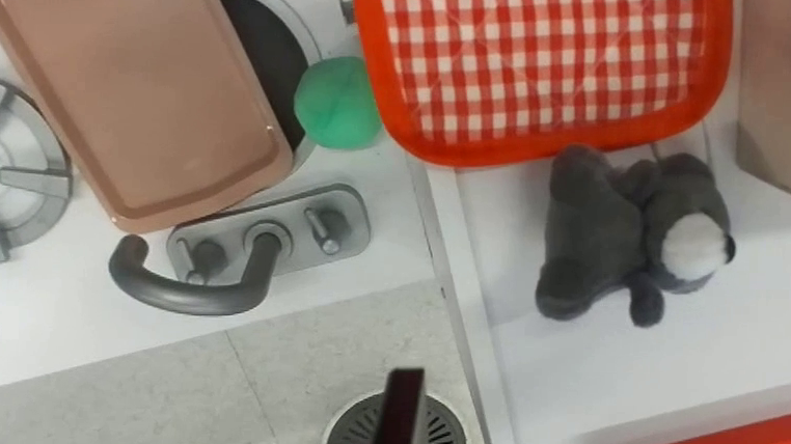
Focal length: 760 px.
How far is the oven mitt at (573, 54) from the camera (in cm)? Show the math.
Actual size ≈ 10.7 cm
Edge pixels: (364, 54), (731, 54)
Size in the image = 731 - 364 = 367 px
Distance = focal length × actual size / size in the image = 760 × 10.7 / 367 = 22.2 cm
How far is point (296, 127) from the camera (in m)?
0.578
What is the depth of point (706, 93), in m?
0.229
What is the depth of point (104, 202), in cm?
57.5
